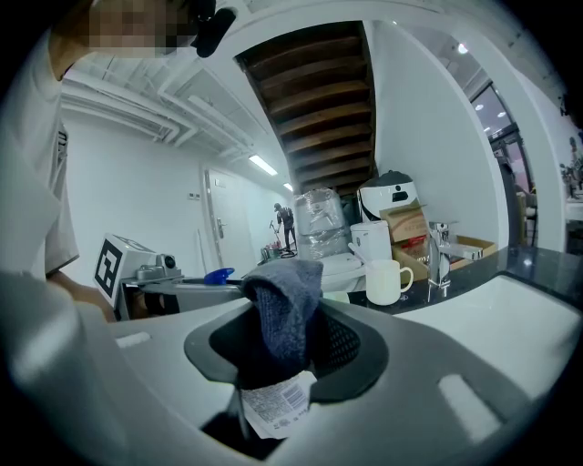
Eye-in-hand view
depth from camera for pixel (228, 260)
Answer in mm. 2114
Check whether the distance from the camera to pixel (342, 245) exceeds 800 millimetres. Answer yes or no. Yes
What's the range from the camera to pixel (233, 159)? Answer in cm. 239.4
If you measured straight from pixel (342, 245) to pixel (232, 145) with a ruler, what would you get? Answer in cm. 234.7
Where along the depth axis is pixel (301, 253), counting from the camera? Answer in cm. 141.0
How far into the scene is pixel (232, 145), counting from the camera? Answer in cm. 207.3
